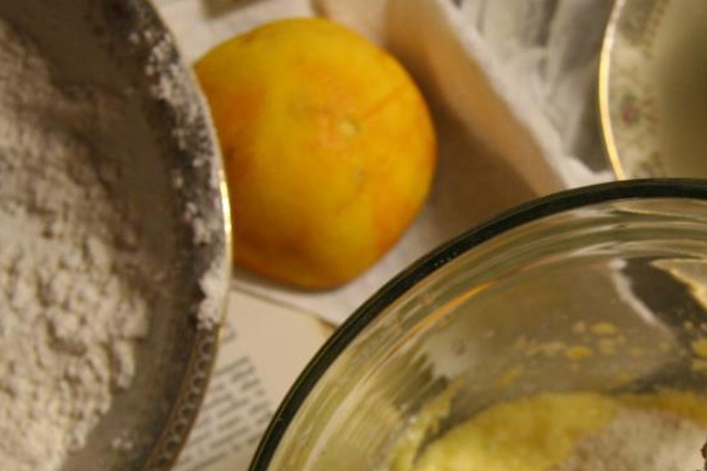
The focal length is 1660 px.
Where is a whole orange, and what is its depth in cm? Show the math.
Pixel: (316, 147)
Opposite edges: (286, 21), (345, 282)
Size in pixels = √((345 − 286)² + (282 − 21)²) = 268 px
True size ≈ 7.6 cm
Distance = focal length × true size ÷ size in pixels = 1660 × 7.6 ÷ 268 = 47.1 cm
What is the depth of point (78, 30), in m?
0.45
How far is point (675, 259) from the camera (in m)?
0.43
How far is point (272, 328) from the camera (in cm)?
49.1
